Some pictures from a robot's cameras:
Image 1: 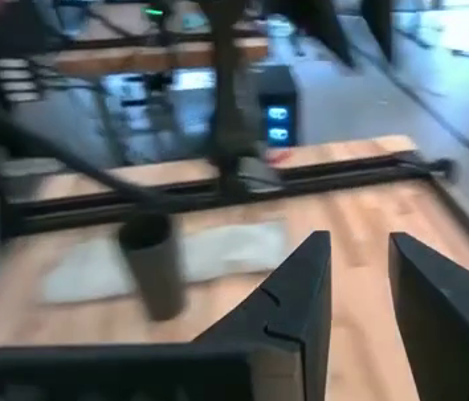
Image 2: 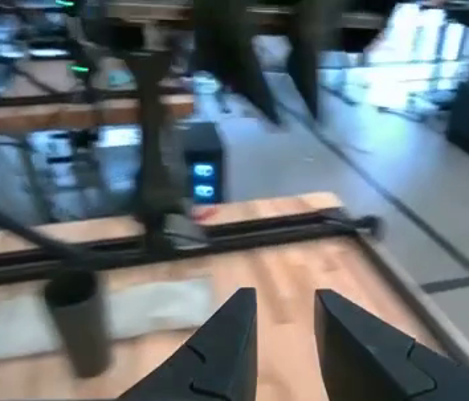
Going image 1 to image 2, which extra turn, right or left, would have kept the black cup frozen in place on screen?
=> Left
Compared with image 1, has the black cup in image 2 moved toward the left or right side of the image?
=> Left
